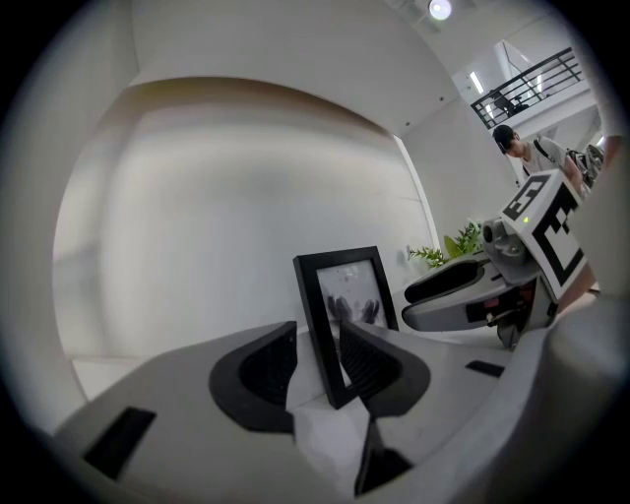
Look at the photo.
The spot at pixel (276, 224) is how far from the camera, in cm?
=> In this image, the depth of the spot at pixel (276, 224) is roughly 21 centimeters.
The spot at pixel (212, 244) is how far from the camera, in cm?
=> In this image, the depth of the spot at pixel (212, 244) is roughly 17 centimeters.
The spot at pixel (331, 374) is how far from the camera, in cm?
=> In this image, the depth of the spot at pixel (331, 374) is roughly 11 centimeters.
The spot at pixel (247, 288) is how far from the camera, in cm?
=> In this image, the depth of the spot at pixel (247, 288) is roughly 18 centimeters.
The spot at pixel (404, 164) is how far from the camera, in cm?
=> In this image, the depth of the spot at pixel (404, 164) is roughly 39 centimeters.
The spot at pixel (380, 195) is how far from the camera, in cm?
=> In this image, the depth of the spot at pixel (380, 195) is roughly 31 centimeters.
